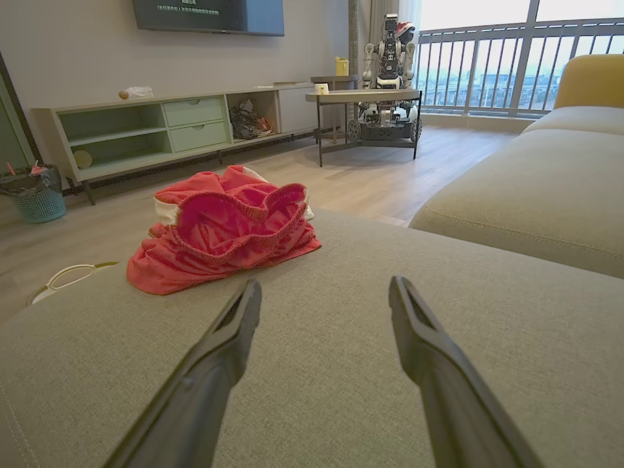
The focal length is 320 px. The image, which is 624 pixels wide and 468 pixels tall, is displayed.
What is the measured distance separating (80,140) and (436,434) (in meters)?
2.285

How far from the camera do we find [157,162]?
6.788ft

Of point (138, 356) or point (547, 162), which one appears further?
point (547, 162)

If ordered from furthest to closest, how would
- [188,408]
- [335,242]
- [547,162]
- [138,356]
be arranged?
1. [547,162]
2. [335,242]
3. [138,356]
4. [188,408]

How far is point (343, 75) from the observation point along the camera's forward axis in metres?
3.165

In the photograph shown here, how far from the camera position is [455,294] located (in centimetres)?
30.8

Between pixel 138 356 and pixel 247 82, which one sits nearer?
pixel 138 356

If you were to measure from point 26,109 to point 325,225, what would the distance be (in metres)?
2.226

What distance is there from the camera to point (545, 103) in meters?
3.237

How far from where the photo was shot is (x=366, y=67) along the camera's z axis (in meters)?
2.957

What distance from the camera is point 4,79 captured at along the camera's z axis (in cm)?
173.9

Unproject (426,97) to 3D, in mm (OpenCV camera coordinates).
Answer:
(1401, -1666, 4042)

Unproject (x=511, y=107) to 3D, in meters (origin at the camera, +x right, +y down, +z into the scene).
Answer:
(2.131, -1.347, 3.451)

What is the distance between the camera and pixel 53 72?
6.263 ft

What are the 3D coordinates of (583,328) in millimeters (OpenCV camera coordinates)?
(228, 79, 253)

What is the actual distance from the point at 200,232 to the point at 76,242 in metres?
1.403

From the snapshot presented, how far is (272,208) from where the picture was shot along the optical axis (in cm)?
39.0

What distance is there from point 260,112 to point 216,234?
267.8 centimetres

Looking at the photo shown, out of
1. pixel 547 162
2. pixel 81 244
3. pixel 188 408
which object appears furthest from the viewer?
pixel 81 244

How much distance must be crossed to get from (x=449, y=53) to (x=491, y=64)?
0.488 metres

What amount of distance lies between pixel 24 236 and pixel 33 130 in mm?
738

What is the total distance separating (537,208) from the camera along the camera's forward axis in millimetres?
570

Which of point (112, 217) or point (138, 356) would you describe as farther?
point (112, 217)
